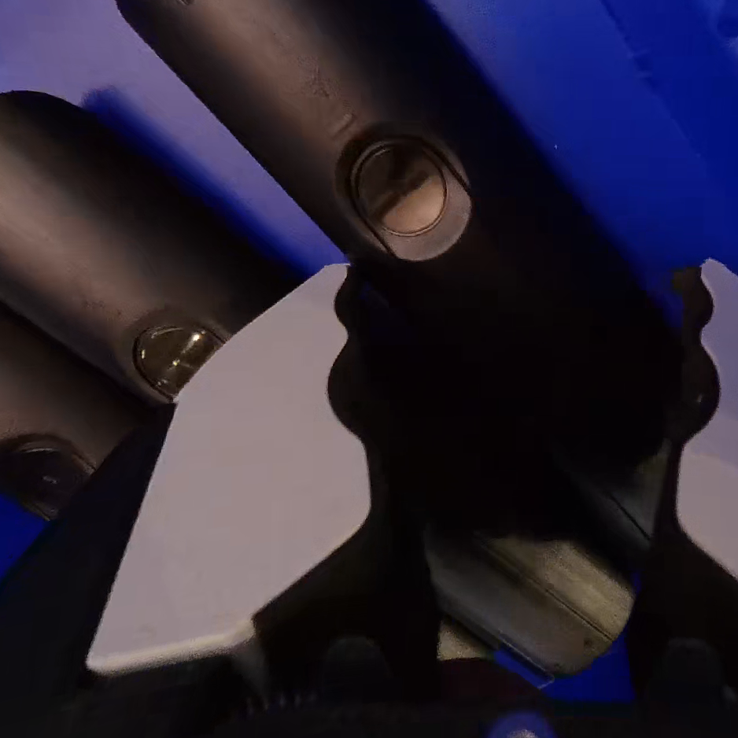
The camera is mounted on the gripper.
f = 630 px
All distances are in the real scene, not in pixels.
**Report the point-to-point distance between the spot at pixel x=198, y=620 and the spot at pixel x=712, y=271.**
95 millimeters.

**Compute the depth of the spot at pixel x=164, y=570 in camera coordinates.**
76 millimeters.

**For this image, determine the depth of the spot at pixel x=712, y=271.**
104 millimeters.

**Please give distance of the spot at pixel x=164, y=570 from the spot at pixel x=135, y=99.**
105 millimeters.

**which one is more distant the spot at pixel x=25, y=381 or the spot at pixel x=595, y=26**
The spot at pixel x=25, y=381.

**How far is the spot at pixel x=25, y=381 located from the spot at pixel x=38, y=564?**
86 millimeters.

